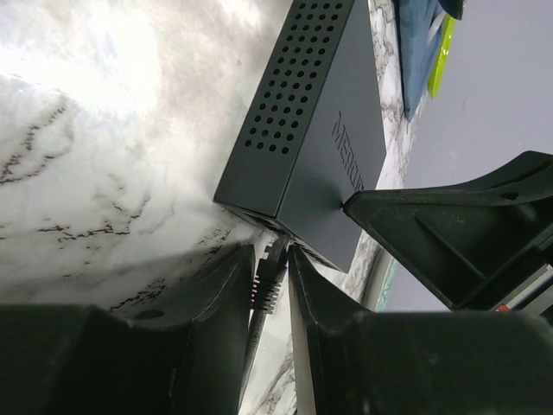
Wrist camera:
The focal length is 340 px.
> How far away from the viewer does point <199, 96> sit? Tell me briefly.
100 mm from the camera.
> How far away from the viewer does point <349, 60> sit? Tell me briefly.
137 mm from the camera.
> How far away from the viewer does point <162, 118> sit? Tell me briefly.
90 mm from the camera.
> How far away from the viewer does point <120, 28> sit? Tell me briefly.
73 mm from the camera.
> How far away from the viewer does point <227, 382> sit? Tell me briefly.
105 mm from the camera.
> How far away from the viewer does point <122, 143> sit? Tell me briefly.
81 mm from the camera.
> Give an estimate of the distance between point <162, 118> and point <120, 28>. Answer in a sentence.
I get 23 mm.
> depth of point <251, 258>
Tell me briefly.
Depth: 141 mm.
